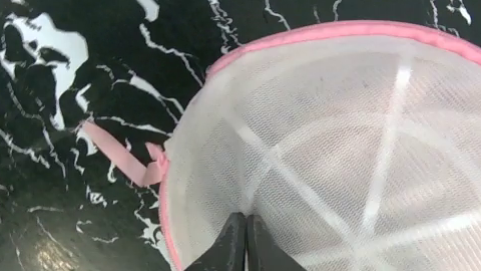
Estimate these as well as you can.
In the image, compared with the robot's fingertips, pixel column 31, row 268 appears lower.
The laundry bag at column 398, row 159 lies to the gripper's right.
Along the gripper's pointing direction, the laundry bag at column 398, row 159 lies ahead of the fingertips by 3 cm.
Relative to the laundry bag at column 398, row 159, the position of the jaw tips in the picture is lower.
